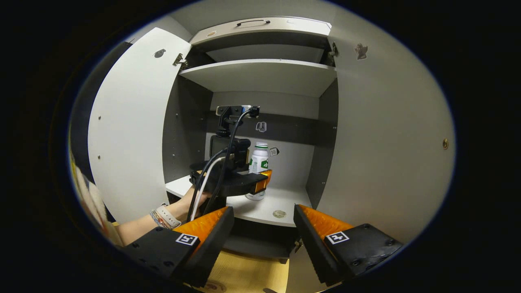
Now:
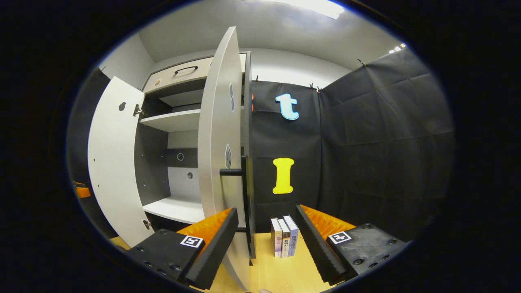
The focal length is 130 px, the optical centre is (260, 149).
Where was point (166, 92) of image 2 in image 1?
[218, 45]
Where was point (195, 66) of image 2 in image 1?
[267, 21]
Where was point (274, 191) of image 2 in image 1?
hidden
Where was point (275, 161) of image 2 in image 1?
hidden
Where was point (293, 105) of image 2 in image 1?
hidden
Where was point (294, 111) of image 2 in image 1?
hidden
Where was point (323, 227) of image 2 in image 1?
on the gripper
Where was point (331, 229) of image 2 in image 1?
on the gripper
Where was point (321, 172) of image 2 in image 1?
hidden
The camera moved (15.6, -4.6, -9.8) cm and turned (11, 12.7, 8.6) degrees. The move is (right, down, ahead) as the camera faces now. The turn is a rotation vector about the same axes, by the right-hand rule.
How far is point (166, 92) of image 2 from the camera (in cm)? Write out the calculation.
In image 1: (218, 45)
Lens distortion: too large to triangulate
Depth ≈ 41.6 cm
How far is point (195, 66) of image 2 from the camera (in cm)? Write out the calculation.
In image 1: (267, 21)
Lens distortion: too large to triangulate
Depth ≈ 36.7 cm
